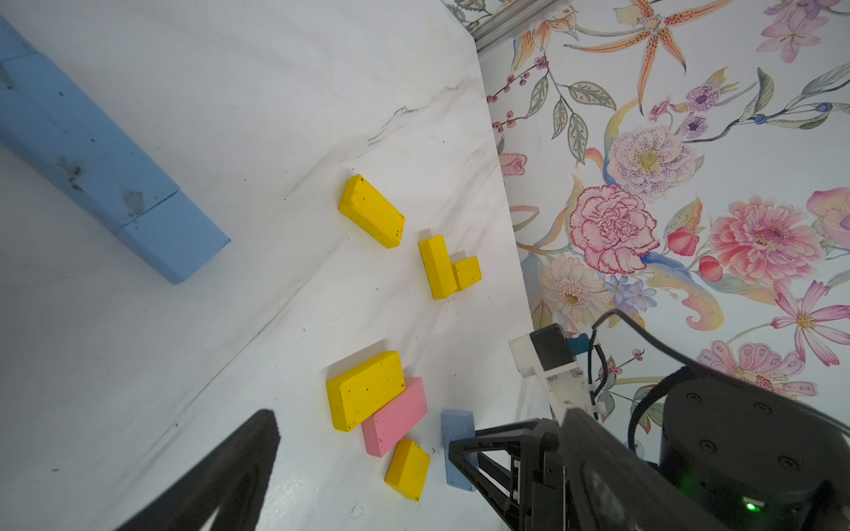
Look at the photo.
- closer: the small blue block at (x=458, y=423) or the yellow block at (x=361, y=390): yellow block
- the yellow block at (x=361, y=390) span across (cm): 3.4
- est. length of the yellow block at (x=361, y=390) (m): 0.059
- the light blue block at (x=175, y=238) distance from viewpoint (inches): 5.4
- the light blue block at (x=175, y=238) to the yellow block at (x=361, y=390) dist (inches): 5.3
